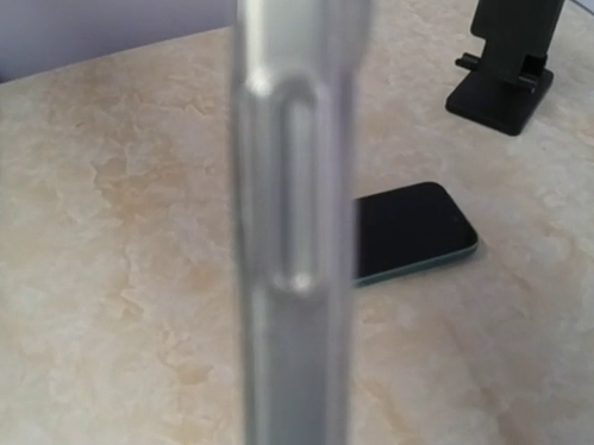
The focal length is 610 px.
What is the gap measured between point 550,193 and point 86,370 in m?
0.35

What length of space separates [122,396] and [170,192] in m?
0.17

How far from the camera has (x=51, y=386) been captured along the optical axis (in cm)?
33.5

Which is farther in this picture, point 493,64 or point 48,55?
point 48,55

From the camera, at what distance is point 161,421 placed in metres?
0.32

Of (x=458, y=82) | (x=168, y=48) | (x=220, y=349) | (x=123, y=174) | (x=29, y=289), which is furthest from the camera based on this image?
(x=168, y=48)

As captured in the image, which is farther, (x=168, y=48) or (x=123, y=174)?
(x=168, y=48)

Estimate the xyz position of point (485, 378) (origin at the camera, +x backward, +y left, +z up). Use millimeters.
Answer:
(-339, -109, -91)

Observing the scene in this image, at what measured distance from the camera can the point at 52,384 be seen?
33.6 centimetres

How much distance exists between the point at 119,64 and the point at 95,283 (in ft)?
0.92

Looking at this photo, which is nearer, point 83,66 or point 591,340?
point 591,340

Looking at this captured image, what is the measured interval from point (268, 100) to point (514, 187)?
44.0 centimetres

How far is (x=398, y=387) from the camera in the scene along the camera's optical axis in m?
0.34

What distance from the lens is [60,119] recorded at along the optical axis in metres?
0.52

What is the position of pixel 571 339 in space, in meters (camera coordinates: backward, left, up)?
(-0.356, -0.171, -0.073)

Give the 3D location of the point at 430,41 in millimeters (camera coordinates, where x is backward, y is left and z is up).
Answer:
(-607, -138, 187)

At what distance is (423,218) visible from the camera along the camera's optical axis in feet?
1.37

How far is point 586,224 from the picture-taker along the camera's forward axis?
0.42 metres

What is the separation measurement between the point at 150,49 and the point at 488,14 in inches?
13.11

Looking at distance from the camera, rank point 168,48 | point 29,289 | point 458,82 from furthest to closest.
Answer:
point 168,48 → point 458,82 → point 29,289

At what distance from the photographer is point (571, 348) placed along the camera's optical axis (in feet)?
1.15

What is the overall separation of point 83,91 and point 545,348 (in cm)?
45.2

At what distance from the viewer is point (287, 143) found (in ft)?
0.15
